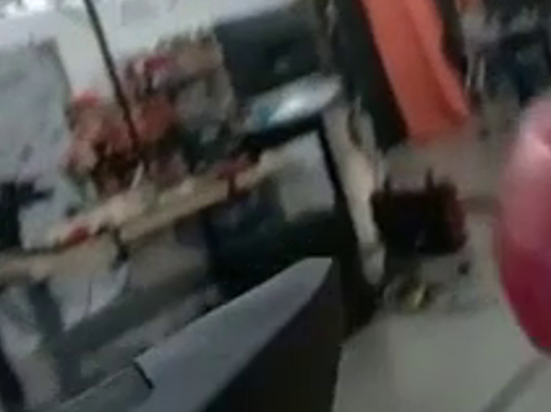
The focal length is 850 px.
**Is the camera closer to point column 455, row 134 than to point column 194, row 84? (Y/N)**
N

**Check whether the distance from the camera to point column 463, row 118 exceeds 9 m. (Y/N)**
N

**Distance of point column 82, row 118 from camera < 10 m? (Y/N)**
Y

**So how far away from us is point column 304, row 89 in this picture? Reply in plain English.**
Measured from the camera, point column 304, row 89 is 4.57 m away.

